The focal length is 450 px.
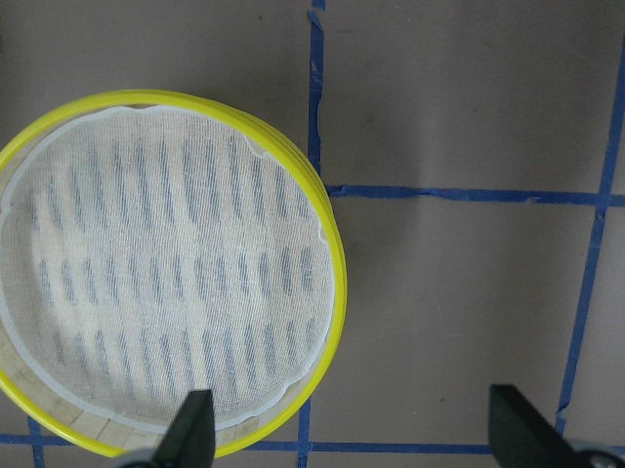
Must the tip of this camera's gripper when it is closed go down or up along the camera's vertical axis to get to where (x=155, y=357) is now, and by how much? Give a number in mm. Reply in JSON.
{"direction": "down", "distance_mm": 24}

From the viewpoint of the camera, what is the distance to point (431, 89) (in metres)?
0.345

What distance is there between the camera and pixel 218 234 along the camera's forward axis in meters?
0.281

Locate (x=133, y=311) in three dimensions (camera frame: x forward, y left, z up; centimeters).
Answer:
(29.2, 12.0, -5.2)

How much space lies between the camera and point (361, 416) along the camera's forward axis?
1.352 feet

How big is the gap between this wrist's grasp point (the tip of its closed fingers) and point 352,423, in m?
0.280

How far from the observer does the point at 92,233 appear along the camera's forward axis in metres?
0.280

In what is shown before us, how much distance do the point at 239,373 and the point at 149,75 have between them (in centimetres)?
22.9

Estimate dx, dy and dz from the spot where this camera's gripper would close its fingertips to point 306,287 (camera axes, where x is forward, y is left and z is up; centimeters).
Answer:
(12.6, 1.9, 2.4)

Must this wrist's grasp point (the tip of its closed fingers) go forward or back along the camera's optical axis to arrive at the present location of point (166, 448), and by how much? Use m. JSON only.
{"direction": "back", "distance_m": 0.049}

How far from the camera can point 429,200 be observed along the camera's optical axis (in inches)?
14.41

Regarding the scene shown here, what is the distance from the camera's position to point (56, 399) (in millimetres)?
281

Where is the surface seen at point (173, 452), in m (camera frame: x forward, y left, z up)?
(0.109, 0.035, -0.054)

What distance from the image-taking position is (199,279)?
0.945 ft

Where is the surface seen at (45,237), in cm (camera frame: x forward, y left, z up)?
(28.0, 17.0, -0.4)

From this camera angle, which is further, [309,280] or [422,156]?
[422,156]

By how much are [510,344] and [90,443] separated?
333mm

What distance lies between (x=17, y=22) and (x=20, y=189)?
0.149 m

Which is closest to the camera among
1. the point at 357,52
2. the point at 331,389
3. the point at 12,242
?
the point at 12,242

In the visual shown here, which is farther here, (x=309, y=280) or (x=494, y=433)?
(x=309, y=280)

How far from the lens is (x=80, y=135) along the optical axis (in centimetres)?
26.3

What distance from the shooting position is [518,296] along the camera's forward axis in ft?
1.270

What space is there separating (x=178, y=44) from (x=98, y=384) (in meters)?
0.247

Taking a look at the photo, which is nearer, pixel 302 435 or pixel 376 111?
pixel 376 111

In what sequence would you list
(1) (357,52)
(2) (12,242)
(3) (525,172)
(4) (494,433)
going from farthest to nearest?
(3) (525,172), (1) (357,52), (2) (12,242), (4) (494,433)

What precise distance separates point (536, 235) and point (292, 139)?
0.216 meters

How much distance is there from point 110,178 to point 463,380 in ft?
1.092
